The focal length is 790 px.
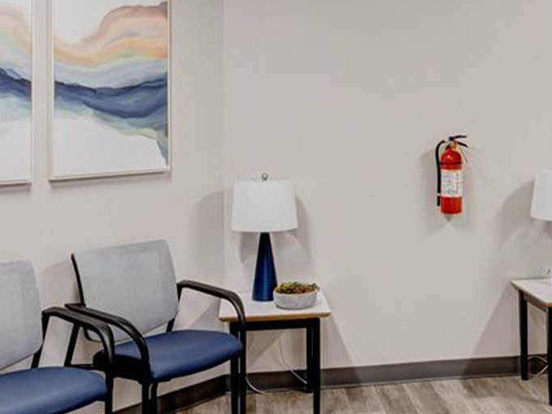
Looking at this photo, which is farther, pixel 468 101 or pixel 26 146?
pixel 468 101

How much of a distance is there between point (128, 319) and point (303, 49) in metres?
1.31

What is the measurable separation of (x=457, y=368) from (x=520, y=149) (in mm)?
954

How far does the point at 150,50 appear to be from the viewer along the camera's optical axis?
111 inches

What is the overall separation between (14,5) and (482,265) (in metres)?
2.07

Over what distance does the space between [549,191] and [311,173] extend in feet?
3.08

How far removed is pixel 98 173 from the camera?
8.66 ft

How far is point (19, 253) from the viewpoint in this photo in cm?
244

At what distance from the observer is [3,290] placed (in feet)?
7.32

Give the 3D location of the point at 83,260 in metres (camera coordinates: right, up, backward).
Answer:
(-0.61, -0.17, -2.50)

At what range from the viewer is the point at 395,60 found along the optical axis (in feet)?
10.6

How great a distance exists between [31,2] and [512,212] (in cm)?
206

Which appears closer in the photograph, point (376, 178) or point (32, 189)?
point (32, 189)

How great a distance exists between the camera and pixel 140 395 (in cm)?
281

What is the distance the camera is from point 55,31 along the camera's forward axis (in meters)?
2.51

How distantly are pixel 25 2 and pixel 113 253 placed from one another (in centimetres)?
82

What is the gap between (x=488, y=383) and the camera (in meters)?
3.22

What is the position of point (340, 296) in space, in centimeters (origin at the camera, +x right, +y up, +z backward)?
(27, -37, -323)

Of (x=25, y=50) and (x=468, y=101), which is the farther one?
(x=468, y=101)

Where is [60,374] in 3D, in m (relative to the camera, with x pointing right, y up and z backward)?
(-0.58, -0.45, -2.11)

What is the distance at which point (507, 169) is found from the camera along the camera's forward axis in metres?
3.31
